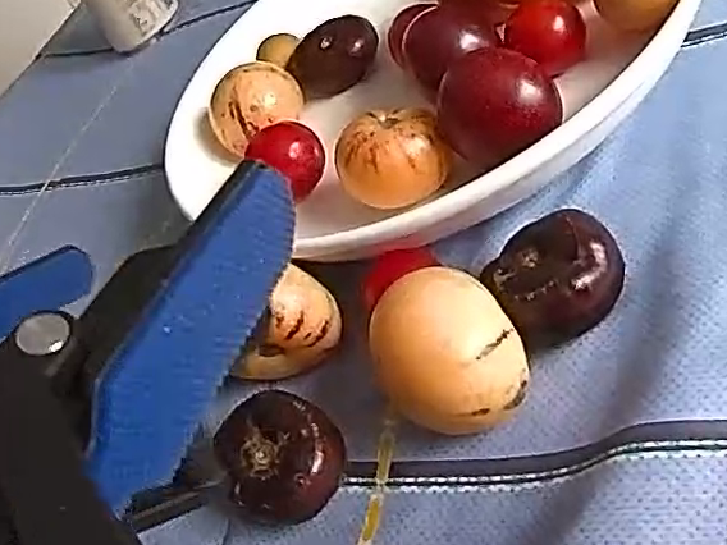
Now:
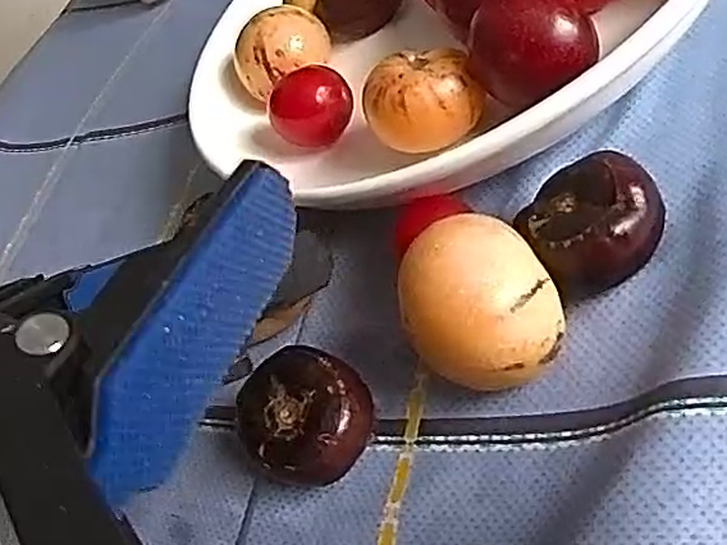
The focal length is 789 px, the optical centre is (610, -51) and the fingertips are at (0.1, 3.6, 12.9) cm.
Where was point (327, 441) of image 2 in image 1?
[301, 481]
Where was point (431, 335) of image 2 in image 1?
[402, 381]
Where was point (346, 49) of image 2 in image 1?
[318, 106]
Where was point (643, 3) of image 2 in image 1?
[605, 67]
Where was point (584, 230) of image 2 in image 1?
[547, 284]
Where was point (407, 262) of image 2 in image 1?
[378, 313]
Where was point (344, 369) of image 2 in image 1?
[318, 413]
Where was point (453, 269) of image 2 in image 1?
[423, 318]
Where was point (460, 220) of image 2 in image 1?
[429, 272]
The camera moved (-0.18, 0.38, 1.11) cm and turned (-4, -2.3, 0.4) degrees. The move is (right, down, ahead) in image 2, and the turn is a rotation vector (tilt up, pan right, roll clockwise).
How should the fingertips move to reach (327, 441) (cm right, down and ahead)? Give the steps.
Same point in image 1: (301, 481)
Lens distortion: too large to triangulate
Estimated depth ≈ 16.7 cm
Right of the camera ≈ -7.4 cm
Down from the camera ≈ 12.9 cm
Offset = (right, down, depth) - fingertips = (-7.4, 12.9, 16.7) - (0.1, 3.6, 12.9) = (-7.5, 9.3, 3.8) cm
Would closing now pinch that exact spot? no
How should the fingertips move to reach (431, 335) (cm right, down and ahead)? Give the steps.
Same point in image 1: (402, 381)
Lens distortion: too large to triangulate
Estimated depth ≈ 17.0 cm
Right of the camera ≈ -4.3 cm
Down from the camera ≈ 9.3 cm
Offset = (right, down, depth) - fingertips = (-4.3, 9.3, 17.0) - (0.1, 3.6, 12.9) = (-4.4, 5.7, 4.1) cm
Would closing now pinch that exact spot? no
